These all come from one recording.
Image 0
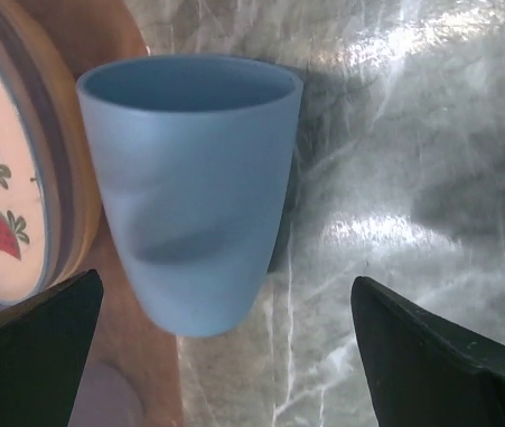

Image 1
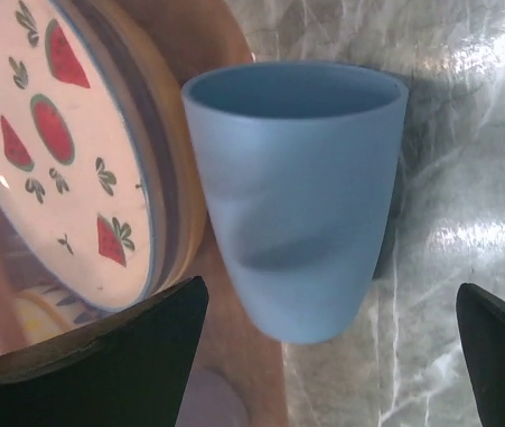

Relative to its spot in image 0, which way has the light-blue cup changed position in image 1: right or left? right
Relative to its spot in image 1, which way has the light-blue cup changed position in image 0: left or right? left
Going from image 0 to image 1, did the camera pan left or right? left
